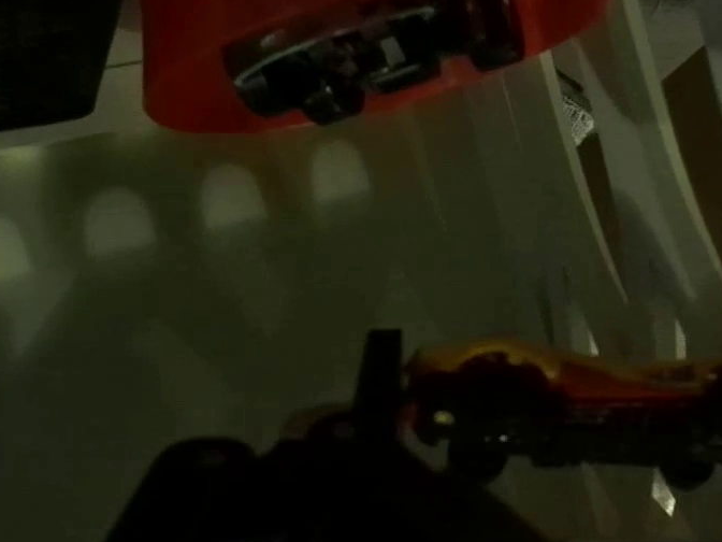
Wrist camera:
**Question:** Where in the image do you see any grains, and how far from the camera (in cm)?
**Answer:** I'd need a view that shows the grains, and this one doesn't.

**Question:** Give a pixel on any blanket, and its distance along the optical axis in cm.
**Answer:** The camera can't see the blanket from here.

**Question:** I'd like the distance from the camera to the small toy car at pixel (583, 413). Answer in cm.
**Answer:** 14.1 cm.

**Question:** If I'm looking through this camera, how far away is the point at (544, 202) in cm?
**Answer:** 30.4 cm.

